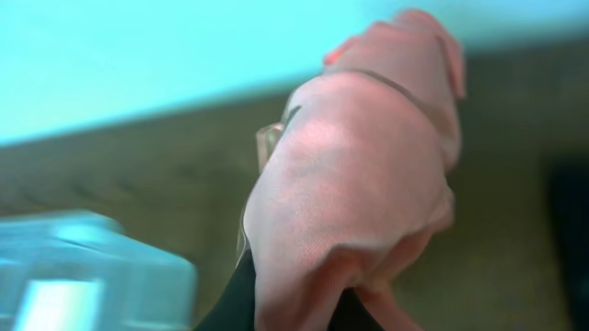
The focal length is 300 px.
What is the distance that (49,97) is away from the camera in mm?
427

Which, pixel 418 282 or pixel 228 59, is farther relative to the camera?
pixel 228 59

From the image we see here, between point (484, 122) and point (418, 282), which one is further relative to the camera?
point (484, 122)

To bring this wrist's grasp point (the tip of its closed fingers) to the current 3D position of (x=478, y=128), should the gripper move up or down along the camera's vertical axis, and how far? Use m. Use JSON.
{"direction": "up", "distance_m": 0.071}

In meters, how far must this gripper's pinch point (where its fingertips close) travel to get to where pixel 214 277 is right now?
0.257

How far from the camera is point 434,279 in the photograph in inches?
10.10

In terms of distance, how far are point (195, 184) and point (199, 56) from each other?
0.513ft

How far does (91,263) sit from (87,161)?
175mm

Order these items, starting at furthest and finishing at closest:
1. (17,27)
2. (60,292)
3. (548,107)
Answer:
(60,292) > (17,27) > (548,107)

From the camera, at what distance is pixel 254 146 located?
375mm

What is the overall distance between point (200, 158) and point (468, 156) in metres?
0.313

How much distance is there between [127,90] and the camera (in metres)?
0.409

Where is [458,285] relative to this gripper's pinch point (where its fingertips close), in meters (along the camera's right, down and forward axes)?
(0.141, 0.067, 0.154)

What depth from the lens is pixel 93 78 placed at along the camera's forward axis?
389 millimetres

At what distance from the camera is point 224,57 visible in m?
0.350

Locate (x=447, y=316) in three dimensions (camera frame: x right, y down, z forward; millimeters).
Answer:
(128, 125, 243)

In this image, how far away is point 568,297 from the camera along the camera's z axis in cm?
22.4

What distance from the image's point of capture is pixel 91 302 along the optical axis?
34.6 cm

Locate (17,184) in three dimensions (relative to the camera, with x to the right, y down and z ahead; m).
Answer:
(-0.467, 0.034, 0.503)

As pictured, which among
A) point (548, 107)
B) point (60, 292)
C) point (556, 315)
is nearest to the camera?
point (556, 315)

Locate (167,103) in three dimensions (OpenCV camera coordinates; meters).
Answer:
(-0.180, -0.088, 0.433)

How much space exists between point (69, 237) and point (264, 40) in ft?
1.223

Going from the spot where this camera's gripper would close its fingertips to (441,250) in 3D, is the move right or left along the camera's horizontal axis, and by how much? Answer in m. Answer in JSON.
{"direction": "right", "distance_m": 0.133}

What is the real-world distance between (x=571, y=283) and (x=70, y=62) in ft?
1.804

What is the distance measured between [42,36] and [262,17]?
0.251 m

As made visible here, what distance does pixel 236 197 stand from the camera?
0.354 m

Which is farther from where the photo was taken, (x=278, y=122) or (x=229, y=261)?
(x=278, y=122)
